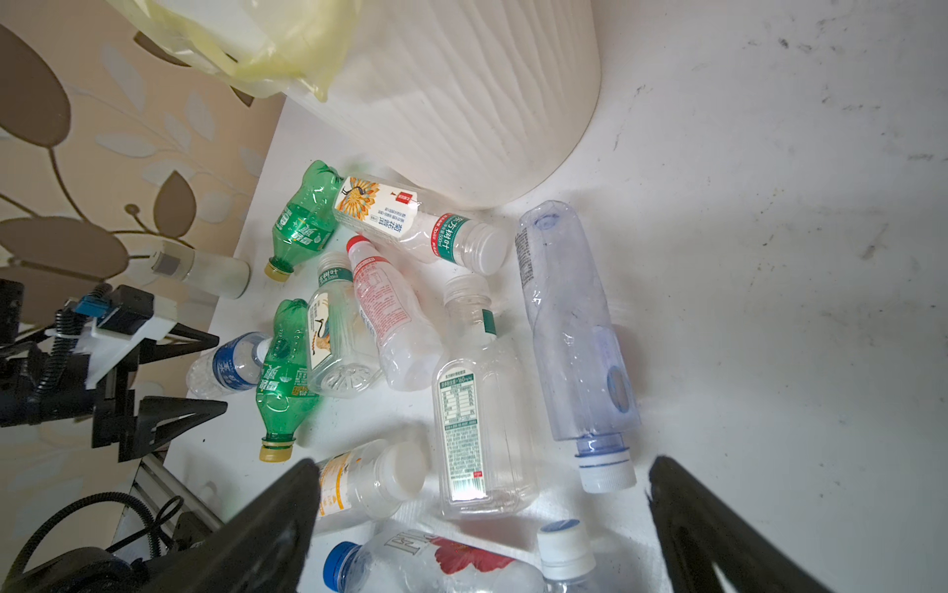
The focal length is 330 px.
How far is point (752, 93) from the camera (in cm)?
24.2
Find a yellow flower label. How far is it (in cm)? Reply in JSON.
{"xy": [390, 215], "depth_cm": 31.5}
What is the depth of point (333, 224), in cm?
45.6
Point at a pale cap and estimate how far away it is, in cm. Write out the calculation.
Pixel: (606, 473)
Edge pixels: (580, 475), (634, 468)
Apparent span = √((634 − 580)² + (475 − 468)²) = 54 px
Real span ≈ 3.1 cm
Distance = focal length × real span ÷ apparent span = 330 × 3.1 ÷ 54 = 18.9 cm
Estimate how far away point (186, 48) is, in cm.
17.0
